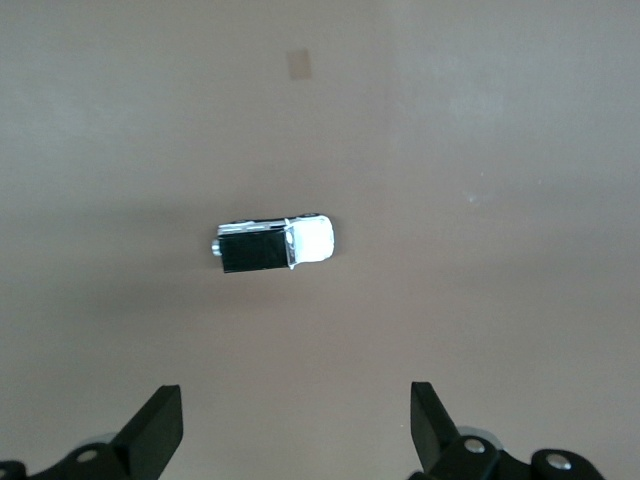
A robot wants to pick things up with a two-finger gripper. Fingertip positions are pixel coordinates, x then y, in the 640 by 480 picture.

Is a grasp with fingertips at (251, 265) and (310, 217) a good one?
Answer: No

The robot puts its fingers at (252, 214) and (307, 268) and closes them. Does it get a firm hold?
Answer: Yes

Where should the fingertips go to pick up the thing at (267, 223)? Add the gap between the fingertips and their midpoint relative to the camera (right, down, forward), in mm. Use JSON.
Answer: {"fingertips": [[272, 211], [281, 269]], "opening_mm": 68, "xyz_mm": [-52, -4, 443]}

